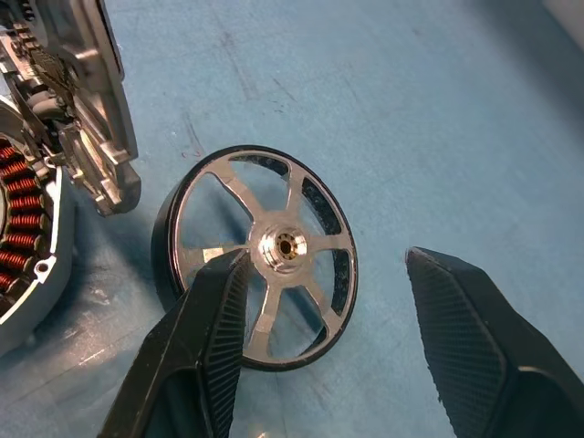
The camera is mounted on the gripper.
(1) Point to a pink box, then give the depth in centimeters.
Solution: No pink box in view, so I can't say.
(2) Say the depth of the surface at (475, 305). [centimeters] Answer in a sentence.
Solution: I'd estimate 7.0 cm.
(3) camera to the surface at (291, 46) distance pls
[centimeters] Tell me briefly.
Solution: Roughly 22.2 cm.
